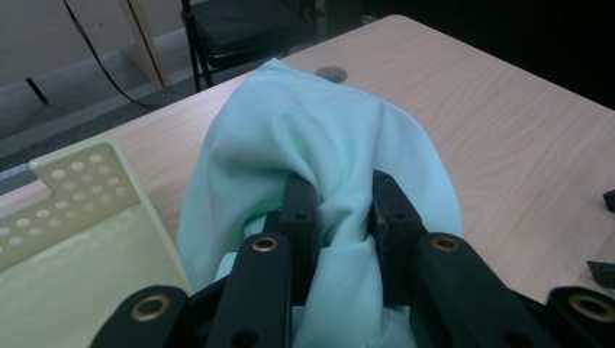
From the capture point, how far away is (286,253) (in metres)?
0.068

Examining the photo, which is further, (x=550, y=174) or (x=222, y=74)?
(x=222, y=74)

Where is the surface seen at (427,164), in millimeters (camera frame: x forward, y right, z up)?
(139, 53, 4)

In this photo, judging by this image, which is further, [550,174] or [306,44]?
[306,44]

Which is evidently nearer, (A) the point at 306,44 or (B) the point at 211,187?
(B) the point at 211,187

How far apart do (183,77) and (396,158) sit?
1.660 m

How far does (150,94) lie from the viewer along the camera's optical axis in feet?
4.876

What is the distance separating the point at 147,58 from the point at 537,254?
5.182 ft

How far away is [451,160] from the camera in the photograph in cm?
37.1

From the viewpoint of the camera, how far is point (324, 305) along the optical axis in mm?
74

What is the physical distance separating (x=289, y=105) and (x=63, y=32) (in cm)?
149.4

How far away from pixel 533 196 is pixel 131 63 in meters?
1.865

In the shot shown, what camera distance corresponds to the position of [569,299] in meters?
0.059

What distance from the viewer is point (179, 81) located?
5.093 feet

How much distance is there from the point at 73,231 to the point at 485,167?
443 millimetres

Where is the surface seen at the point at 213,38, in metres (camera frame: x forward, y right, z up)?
(1.016, -0.304, 0.441)

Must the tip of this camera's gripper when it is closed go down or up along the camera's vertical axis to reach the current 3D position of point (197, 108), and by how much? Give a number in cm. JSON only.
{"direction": "up", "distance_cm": 9.8}

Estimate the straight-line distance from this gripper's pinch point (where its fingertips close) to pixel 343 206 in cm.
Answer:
2.5

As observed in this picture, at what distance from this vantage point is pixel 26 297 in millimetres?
267

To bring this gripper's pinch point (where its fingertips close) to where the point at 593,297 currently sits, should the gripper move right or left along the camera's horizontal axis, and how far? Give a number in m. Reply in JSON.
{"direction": "right", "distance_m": 0.044}

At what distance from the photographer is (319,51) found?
52.4 centimetres

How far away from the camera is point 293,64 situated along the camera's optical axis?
50.0 centimetres

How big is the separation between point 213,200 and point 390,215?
2.59 inches

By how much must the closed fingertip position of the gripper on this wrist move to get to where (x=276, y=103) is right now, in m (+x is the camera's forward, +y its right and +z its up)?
(0.003, -0.021, 0.034)

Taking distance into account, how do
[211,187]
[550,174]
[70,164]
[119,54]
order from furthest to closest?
[119,54] > [550,174] > [70,164] > [211,187]

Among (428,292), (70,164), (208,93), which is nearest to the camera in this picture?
(428,292)

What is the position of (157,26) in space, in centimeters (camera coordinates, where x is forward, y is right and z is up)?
(138.3, -66.5, 65.3)
